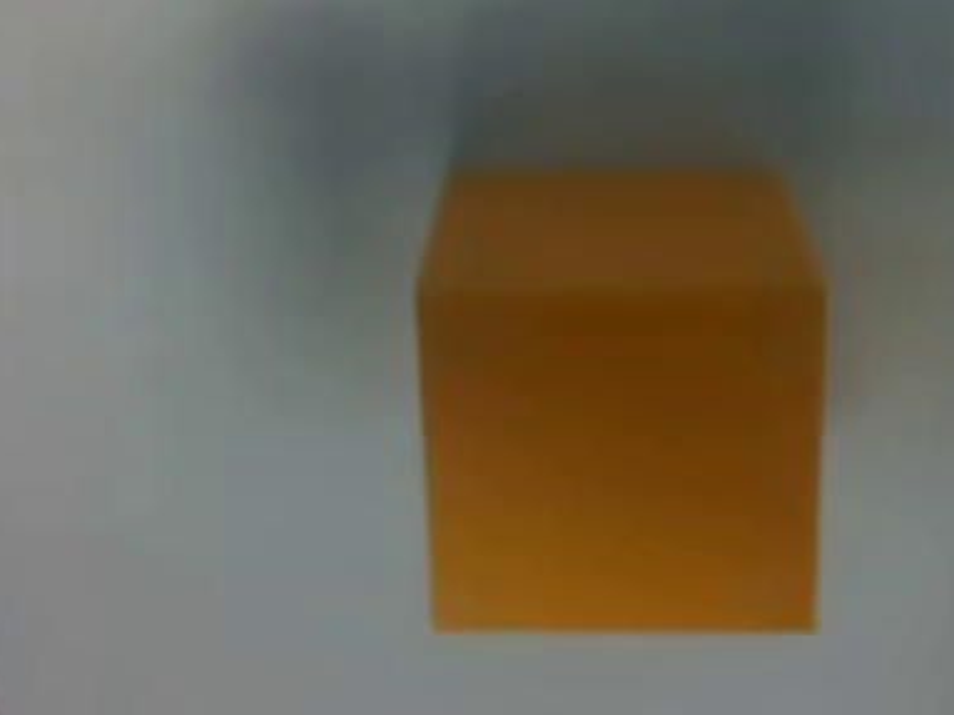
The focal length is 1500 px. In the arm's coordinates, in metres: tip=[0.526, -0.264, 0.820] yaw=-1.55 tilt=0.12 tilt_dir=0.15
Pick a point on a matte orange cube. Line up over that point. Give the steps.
Matte orange cube: at (621, 399)
Where the gripper would land: (588, 470)
Gap right in the image ≈ 0.003 m
Gap up in the image ≈ 0.007 m
Image right, in the arm's axes = (cos(yaw), sin(yaw)) = (cos(-1.55), sin(-1.55)) = (0.021, -1.000)
Image up, in the arm's axes = (-sin(yaw), cos(yaw)) = (1.000, 0.021)
Move = gap right · image right + gap up · image up = 0.003 · (0.021, -1.000) + 0.007 · (1.000, 0.021) = (0.007, -0.003) m
Goal = tip + move = (0.526, -0.264) + (0.007, -0.003) = (0.533, -0.267) m
Length of the move = √(0.007² + (-0.003)²) = 0.008 m
Lined up before the move (within 0.02 m)? 0.008 < 0.02, so yes
